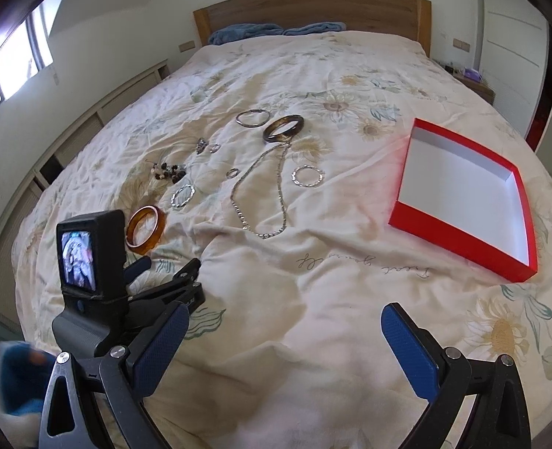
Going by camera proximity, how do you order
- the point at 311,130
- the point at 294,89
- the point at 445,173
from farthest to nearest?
the point at 294,89, the point at 311,130, the point at 445,173

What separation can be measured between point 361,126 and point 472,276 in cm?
28.8

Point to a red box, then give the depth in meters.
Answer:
[464,200], 0.227 meters

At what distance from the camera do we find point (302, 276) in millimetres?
213

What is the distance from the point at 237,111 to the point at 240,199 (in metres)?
0.283

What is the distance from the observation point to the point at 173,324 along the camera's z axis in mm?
87

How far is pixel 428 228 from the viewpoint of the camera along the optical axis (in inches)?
7.56

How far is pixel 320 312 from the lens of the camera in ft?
0.596

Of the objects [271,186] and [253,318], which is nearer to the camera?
[253,318]

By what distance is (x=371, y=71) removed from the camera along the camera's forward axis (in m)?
0.574

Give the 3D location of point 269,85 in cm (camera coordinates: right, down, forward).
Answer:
(-2.0, -38.1, 54.0)

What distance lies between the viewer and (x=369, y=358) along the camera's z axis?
0.140 metres

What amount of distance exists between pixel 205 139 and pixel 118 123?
0.647 meters

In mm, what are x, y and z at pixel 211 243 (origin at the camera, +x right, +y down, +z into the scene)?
(-73, 21, 250)

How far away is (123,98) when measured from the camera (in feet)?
4.310

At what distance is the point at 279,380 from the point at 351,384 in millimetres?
54

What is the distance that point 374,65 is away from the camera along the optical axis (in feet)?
2.086

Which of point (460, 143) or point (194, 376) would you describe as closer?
point (194, 376)
